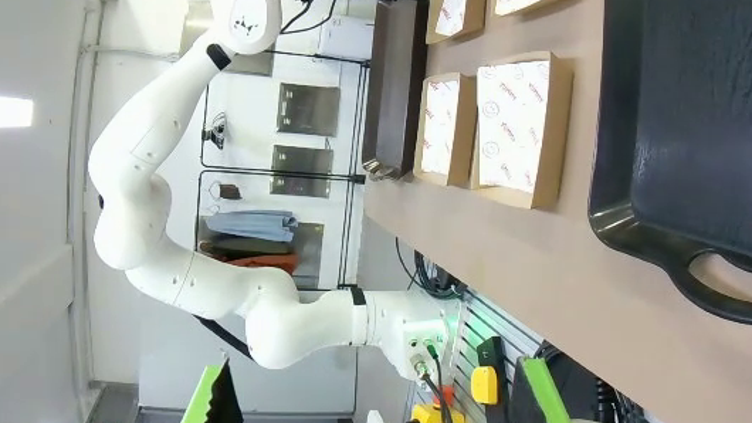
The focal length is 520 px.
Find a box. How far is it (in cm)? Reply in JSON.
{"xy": [456, 175], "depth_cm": 63.8}
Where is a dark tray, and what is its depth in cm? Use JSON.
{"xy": [705, 163], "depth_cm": 27.5}
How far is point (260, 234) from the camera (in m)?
4.118
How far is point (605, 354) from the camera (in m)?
0.365
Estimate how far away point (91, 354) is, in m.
4.085
